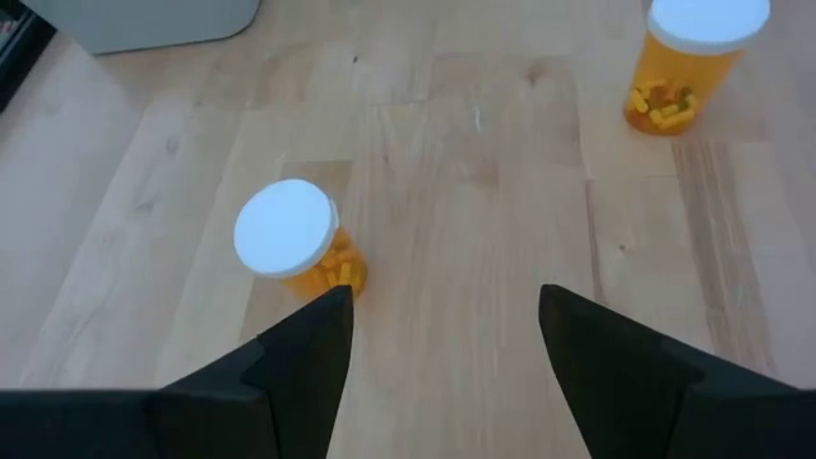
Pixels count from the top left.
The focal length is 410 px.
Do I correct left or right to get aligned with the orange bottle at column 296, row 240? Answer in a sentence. Relative to my fingers, the orange bottle at column 296, row 240 is on my left.
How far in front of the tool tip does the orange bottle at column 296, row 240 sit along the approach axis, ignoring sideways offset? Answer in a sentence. In the pointing direction, the distance still to close between the jaws and the orange bottle at column 296, row 240 is 6.3 centimeters.
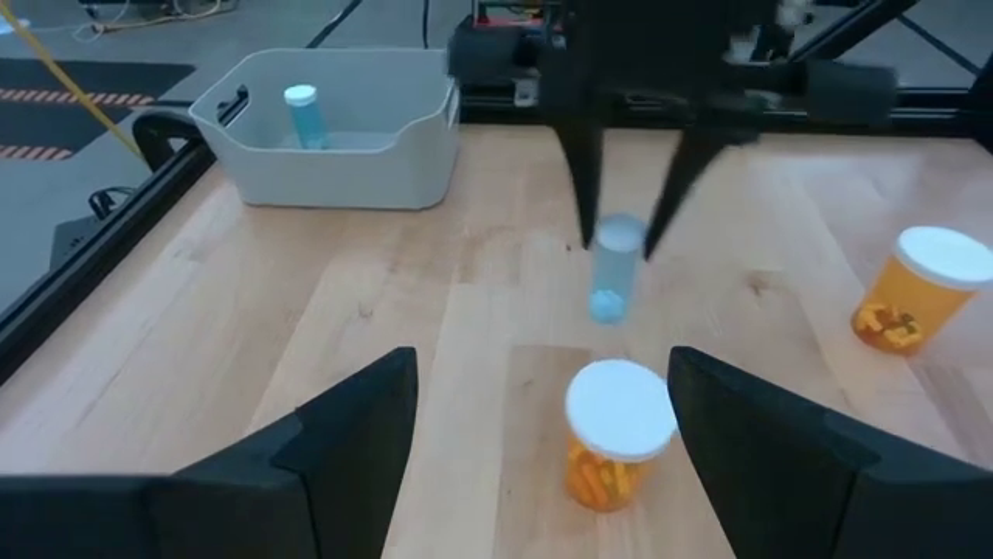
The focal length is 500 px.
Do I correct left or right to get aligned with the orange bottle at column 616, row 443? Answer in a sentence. Relative to my fingers, the orange bottle at column 616, row 443 is on my right.
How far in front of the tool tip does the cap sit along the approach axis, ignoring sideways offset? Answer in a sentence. In the pointing direction, the distance still to close between the jaws and the cap is 15.0 centimeters.
